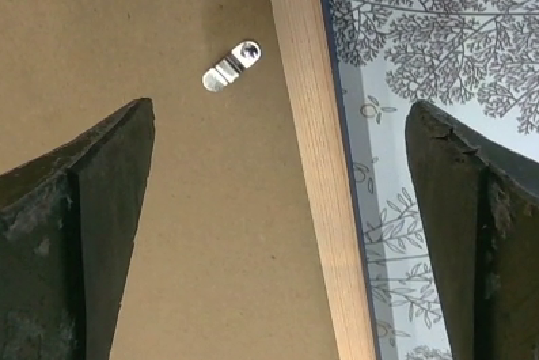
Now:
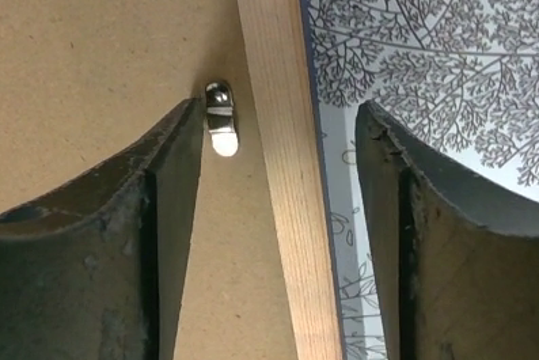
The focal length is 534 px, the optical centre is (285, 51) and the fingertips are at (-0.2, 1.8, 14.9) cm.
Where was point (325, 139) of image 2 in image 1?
[345, 95]
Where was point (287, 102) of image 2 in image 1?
[308, 56]
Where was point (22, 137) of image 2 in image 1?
[88, 98]
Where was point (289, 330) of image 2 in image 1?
[318, 266]
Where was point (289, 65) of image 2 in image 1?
[310, 26]
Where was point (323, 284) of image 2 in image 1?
[345, 219]
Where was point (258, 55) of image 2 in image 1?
[283, 17]
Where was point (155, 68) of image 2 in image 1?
[197, 33]
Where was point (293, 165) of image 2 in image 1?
[315, 111]
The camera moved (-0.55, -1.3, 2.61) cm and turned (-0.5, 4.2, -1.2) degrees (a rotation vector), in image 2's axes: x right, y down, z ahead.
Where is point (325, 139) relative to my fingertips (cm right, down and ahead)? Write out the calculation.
Match in image 1: (345, 95)
Lens distortion: small
Corrected for the turn = (345, 95) rotated by (0.5, -4.2, 1.2) degrees = (305, 91)
Disparity in y = 91 − 139 = -48 px
Pixels from centre = 91 − 51 = 40 px
Depth = (focal length × move down − pixels from centre × move ahead) / disparity = (534 × (-1.3) − 40 × 2.61) / (-48) = (-694.2 − 104.4) / (-48) = -798.6 / (-48) = 16.6 cm
Right of the camera = (x − centre x) × depth / focal length = (325 − 285) × 16.6 / 534 = 1.2 cm
Down from the camera = (y − centre y) × depth / focal length = (139 − 51) × 16.6 / 534 = 2.7 cm
Offset = (right, down, depth) − fingertips = (1.2, 2.7, 16.6) − (-0.2, 1.8, 14.9) = (1.4, 0.9, 1.7) cm
Between the fingers? no
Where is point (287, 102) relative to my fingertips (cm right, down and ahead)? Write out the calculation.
Match in image 1: (308, 56)
Lens distortion: small
Corrected for the turn = (308, 56) rotated by (0.5, -4.2, 1.2) degrees = (269, 51)
Disparity in y = 51 − 102 = -51 px
Pixels from centre = 51 − 51 = 0 px
Depth = (focal length × move down − pixels from centre × move ahead) / disparity = (534 × (-1.3) − 0 × 2.61) / (-51) = (-694.2 − 0) / (-51) = -694.2 / (-51) = 13.6 cm
Right of the camera = (x − centre x) × depth / focal length = (287 − 285) × 13.6 / 534 = 0.1 cm
Down from the camera = (y − centre y) × depth / focal length = (102 − 51) × 13.6 / 534 = 1.3 cm
Offset = (right, down, depth) − fingertips = (0.1, 1.3, 13.6) − (-0.2, 1.8, 14.9) = (0.3, -0.5, -1.3) cm
Between the fingers? maybe
